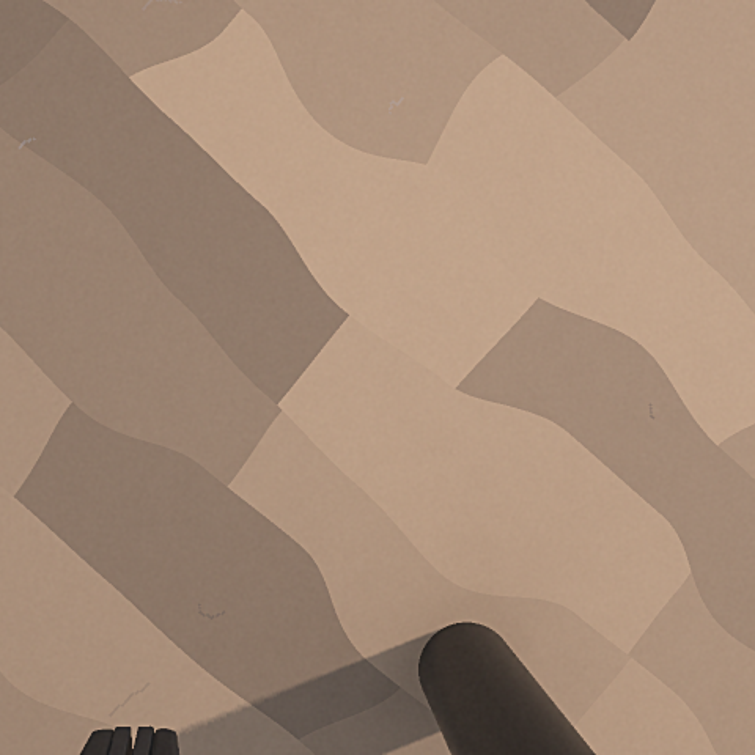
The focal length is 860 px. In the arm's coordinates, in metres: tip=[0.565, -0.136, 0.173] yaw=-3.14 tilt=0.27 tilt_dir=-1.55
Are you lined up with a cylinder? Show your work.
Cylinder: at (491, 697)
Spot straight below the gripper: (191, 589)
Offset right in the picture ≈ 0.065 m
Offset up in the picture ≈ -0.009 m
Picture right, in the arm's axes = (cos(yaw), sin(yaw)) = (cos(-3.14), sin(-3.14)) = (-1.000, -0.002)
Picture up, in the arm's axes = (-sin(yaw), cos(yaw)) = (0.002, -1.000)
Move = offset right · picture right + offset up · picture up = 0.065 · (-1.000, -0.002) + (-0.009) · (0.002, -1.000) = (-0.065, 0.009) m
New position = tip + move = (0.565, -0.136) + (-0.065, 0.009) = (0.500, -0.127) m
Length of the move = √((-0.065)² + 0.009²) = 0.066 m
Lined up (within 0.02 m)? 0.066 ≥ 0.02, so no
